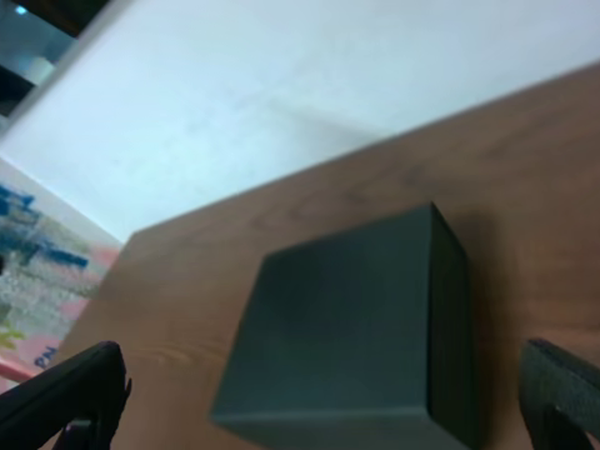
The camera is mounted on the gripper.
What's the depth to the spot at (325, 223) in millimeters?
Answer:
575
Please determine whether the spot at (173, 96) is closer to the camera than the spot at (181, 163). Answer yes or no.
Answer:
yes
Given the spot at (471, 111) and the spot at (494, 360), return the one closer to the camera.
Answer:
spot at (494, 360)
